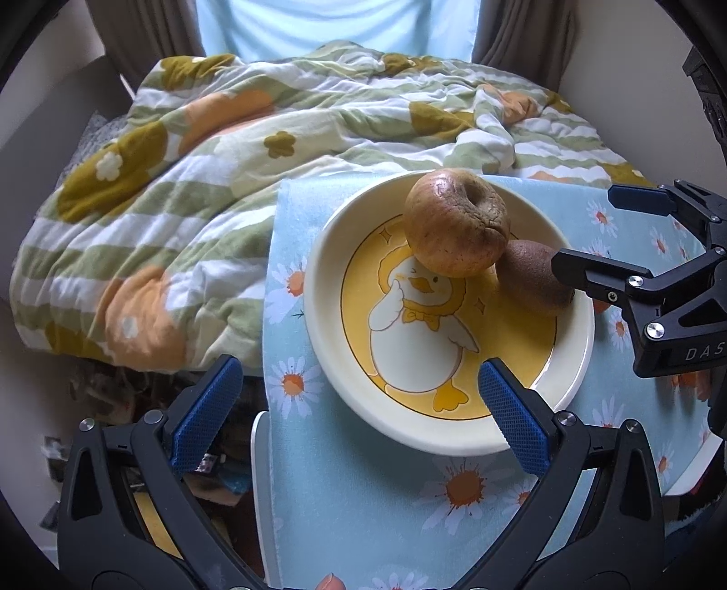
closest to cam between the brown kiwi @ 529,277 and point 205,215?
The brown kiwi @ 529,277
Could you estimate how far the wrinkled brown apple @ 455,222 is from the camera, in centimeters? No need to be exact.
Around 14 centimeters
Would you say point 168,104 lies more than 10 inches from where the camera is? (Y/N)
Y
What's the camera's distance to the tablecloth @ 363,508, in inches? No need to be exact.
Around 5 inches
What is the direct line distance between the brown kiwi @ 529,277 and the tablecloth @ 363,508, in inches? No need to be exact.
Around 7 inches
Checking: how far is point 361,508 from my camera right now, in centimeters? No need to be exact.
Around 13 centimeters
